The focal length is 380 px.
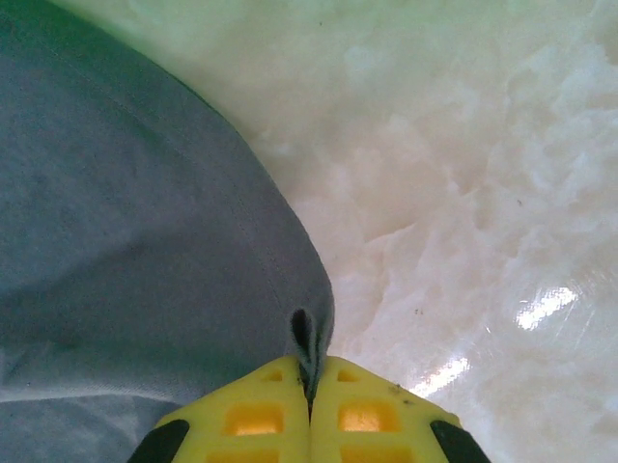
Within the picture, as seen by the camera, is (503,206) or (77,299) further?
(77,299)

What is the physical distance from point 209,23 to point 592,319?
204 mm

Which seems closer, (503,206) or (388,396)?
(388,396)

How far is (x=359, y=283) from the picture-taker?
0.558ft

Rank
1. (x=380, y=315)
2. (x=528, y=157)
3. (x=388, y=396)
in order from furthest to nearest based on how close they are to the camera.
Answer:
1. (x=380, y=315)
2. (x=528, y=157)
3. (x=388, y=396)

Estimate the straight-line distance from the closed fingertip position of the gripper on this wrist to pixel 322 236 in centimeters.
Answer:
8.3

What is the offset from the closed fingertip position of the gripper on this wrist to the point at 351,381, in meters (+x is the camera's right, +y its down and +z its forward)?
(0.008, -0.005, -0.015)

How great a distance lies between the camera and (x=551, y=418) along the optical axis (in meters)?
0.170

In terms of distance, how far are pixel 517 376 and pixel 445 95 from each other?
126mm

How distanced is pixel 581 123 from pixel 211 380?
0.636 feet

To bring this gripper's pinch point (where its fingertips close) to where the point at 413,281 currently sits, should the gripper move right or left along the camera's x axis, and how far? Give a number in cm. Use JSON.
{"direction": "right", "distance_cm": 4.5}

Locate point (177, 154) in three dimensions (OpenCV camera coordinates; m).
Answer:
(-0.059, -0.036, 0.170)

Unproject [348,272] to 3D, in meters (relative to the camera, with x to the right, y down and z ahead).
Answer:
(0.017, 0.016, 0.170)

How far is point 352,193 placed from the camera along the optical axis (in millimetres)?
163

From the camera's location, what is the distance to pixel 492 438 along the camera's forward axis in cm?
17.6

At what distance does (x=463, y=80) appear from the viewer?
14.8cm

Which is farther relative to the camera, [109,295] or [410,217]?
[109,295]

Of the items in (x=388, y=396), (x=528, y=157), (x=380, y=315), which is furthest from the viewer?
(x=380, y=315)

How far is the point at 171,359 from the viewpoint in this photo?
18.6cm

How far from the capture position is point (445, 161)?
0.509ft

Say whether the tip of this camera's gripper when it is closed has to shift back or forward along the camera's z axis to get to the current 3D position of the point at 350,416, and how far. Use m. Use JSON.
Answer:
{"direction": "back", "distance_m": 0.023}

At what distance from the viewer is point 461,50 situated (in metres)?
0.146

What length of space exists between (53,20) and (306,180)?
0.131 metres

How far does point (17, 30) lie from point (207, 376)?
17.7 cm

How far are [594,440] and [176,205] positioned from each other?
0.217 meters

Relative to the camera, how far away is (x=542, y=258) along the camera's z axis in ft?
0.515

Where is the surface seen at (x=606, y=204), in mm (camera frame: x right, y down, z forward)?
(119, -13, 150)
